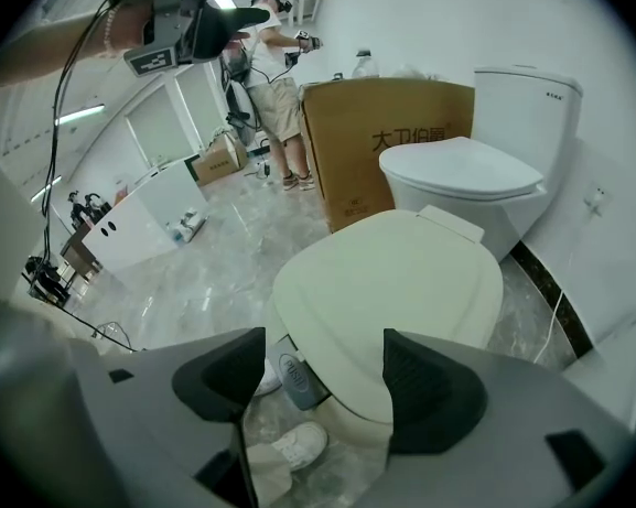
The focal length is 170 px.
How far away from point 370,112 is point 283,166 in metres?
0.985

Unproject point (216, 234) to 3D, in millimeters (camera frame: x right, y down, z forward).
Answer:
(-746, -142, 1111)

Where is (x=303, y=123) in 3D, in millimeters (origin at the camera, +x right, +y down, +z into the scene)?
(-53, -471, 508)

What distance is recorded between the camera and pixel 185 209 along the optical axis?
1.189 metres

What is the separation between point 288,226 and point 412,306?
0.911 meters

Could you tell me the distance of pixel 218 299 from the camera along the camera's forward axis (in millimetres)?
697

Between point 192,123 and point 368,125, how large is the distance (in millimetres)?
3866

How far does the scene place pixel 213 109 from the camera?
229.2 centimetres

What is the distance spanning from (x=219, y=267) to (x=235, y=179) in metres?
1.803

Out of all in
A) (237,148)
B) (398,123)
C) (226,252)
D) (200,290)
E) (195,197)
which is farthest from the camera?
(237,148)

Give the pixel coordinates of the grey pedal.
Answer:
(292, 370)

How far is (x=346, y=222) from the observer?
0.781 meters

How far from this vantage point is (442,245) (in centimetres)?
18.2

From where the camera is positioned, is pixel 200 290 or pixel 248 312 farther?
pixel 200 290

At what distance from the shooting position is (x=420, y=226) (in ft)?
0.695

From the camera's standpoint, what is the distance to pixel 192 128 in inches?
92.79

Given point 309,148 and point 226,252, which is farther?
point 226,252

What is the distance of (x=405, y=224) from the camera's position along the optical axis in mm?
220
